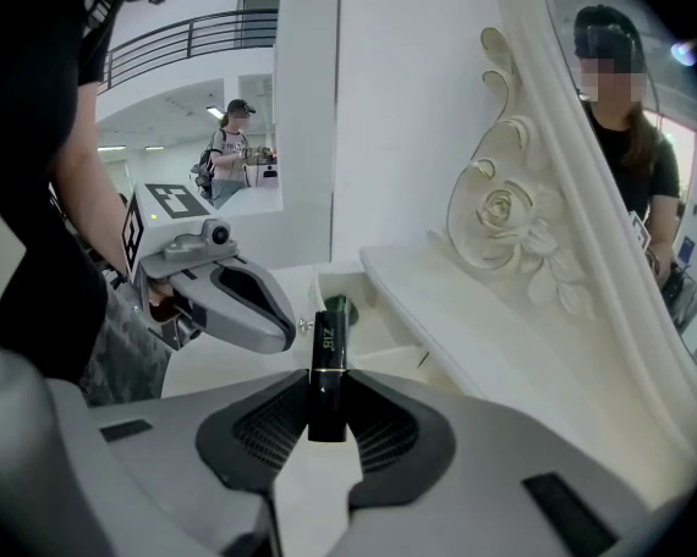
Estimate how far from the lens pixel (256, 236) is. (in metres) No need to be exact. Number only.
0.84
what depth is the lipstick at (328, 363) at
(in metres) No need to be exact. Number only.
0.10
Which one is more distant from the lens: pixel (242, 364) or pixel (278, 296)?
pixel (242, 364)
